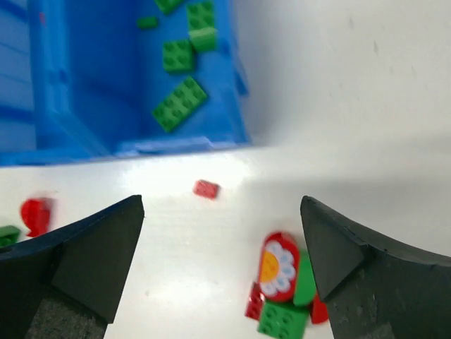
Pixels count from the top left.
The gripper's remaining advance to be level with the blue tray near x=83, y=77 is 5 inches.
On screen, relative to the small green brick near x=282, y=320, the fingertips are higher.
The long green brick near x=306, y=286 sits 7 inches from the gripper's fingertips.
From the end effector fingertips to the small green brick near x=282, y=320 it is 7 inches.
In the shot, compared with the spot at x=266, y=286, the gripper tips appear higher.
